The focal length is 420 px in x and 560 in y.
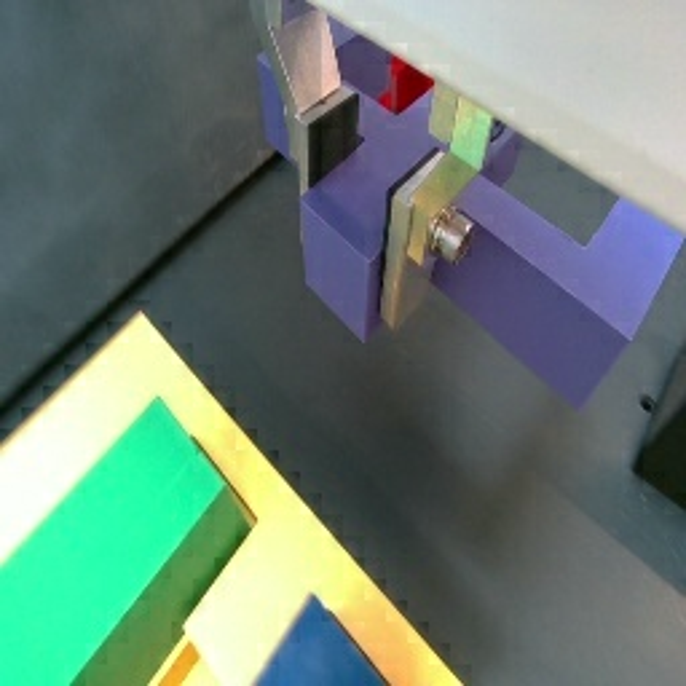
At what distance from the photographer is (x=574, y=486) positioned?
19.5 centimetres

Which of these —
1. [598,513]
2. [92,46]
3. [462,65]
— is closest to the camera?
[462,65]

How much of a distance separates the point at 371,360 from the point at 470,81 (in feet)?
0.566

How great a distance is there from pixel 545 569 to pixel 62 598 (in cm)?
17.9

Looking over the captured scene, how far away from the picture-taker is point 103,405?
0.173 m

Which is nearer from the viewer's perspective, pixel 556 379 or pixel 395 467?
pixel 556 379

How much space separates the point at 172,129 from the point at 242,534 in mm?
227

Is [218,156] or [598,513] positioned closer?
[598,513]

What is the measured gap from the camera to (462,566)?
0.601 feet

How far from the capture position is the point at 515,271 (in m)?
0.133

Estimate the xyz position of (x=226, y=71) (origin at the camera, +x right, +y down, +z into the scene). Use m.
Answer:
(-0.079, -0.150, 0.303)

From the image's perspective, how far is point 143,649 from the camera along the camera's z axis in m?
0.123

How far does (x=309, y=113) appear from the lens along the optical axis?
13.3 cm

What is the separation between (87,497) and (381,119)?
0.463 ft

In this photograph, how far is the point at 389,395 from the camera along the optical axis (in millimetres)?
226

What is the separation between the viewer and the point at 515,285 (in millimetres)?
135

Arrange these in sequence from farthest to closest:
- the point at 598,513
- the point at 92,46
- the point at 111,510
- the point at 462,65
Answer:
the point at 92,46 > the point at 598,513 > the point at 111,510 > the point at 462,65

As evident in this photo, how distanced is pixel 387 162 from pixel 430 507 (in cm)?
11.9

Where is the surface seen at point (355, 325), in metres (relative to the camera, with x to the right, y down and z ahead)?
(0.007, -0.005, 0.150)

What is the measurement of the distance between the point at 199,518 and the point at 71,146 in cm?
22.4

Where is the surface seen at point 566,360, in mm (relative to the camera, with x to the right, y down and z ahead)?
(74, 3, 133)

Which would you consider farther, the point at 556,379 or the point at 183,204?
the point at 183,204

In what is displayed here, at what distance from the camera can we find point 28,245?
0.245m
